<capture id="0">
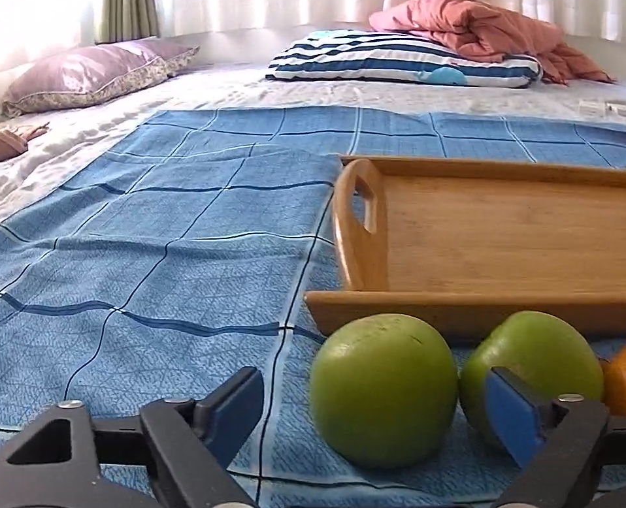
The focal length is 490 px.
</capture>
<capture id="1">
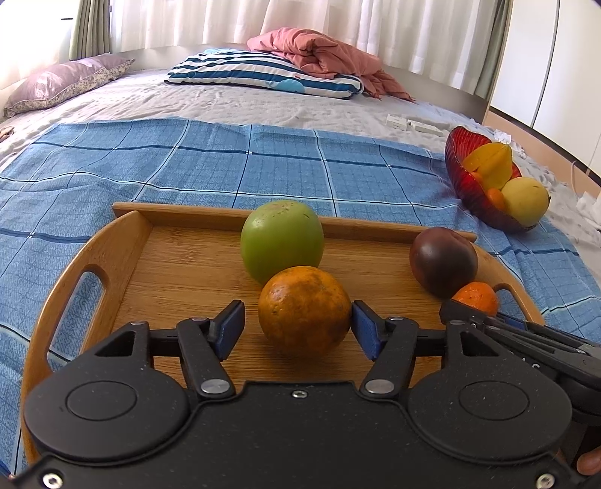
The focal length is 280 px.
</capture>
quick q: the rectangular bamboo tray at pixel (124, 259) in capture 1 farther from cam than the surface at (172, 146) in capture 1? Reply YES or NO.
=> NO
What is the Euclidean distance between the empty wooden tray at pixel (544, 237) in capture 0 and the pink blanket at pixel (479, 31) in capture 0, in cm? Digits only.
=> 98.6
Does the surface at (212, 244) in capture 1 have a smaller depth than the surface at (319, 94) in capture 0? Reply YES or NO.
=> YES
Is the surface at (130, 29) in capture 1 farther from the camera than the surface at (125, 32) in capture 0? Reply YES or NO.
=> NO
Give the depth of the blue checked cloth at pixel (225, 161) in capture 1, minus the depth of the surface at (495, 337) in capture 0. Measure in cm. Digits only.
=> 18.0
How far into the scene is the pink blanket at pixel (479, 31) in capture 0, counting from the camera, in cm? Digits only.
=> 111.4
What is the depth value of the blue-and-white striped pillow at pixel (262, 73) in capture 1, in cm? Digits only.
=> 83.3
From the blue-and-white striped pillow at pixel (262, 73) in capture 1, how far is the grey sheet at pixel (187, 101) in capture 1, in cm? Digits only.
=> 31.9
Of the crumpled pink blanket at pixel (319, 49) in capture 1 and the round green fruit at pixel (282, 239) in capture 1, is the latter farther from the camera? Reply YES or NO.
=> NO
